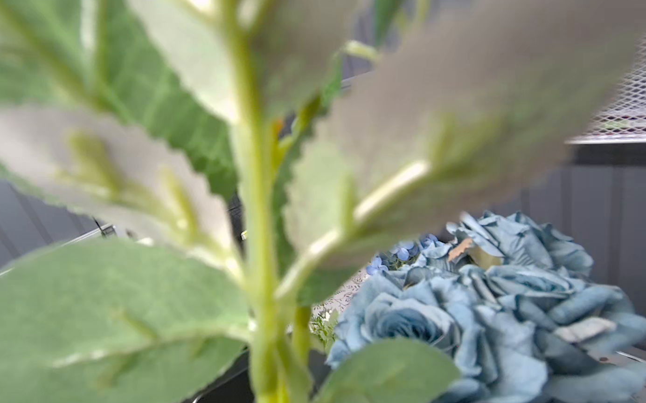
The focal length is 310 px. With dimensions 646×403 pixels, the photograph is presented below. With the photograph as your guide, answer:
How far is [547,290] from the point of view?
139 mm

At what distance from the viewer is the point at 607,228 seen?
0.495 metres

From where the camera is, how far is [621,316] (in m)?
0.130

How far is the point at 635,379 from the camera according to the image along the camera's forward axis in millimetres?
115

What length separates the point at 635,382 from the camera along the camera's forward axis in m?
0.115

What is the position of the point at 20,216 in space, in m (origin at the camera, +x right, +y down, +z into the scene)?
(-0.558, 0.025, 0.523)

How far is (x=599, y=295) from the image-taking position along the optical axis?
0.136 metres

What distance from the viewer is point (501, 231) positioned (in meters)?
0.189

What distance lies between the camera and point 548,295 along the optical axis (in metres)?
0.136

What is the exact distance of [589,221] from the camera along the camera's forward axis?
50.9 cm
